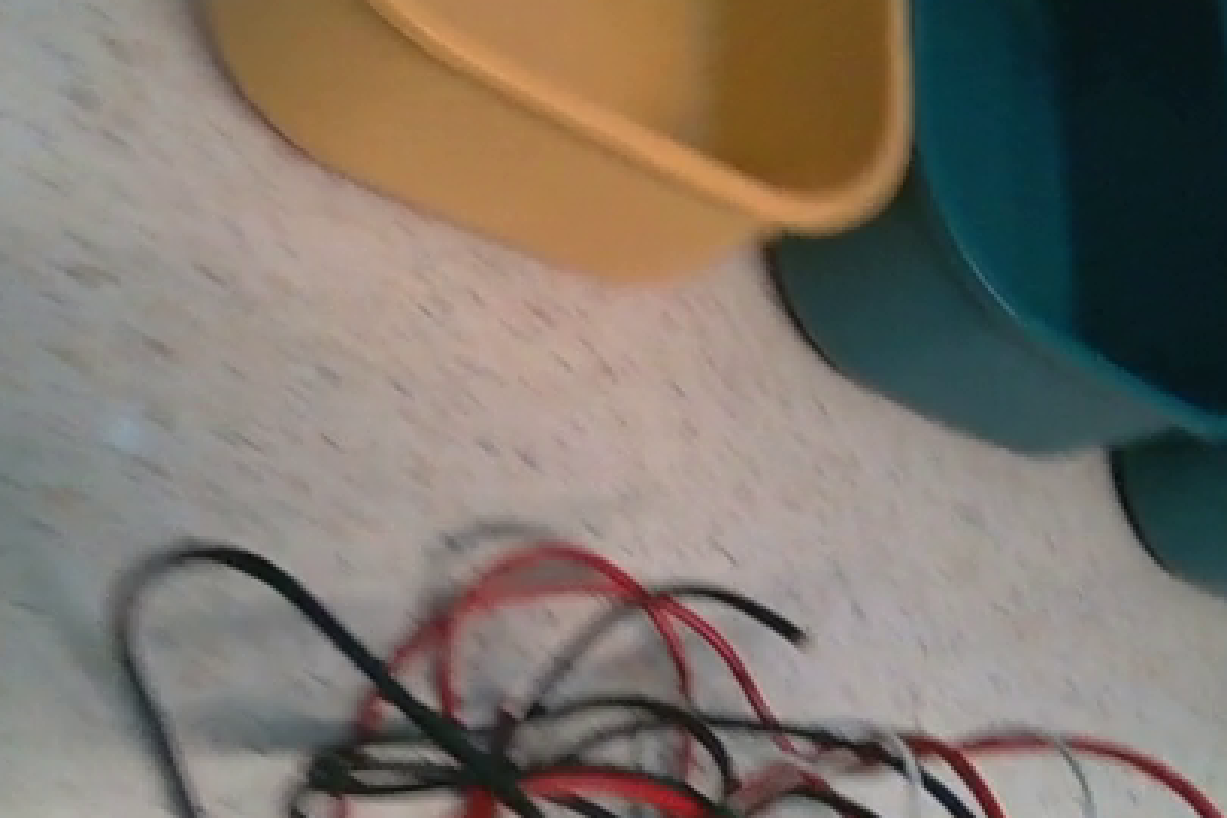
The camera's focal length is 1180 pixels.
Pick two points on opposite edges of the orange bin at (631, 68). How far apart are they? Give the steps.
Physical size ~ 15.7 cm
Edge pixels: (228, 68), (907, 68)
Apparent size = 907 - 228 = 679 px
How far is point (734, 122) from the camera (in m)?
0.321
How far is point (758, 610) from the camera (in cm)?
30.0
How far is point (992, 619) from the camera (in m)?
0.360
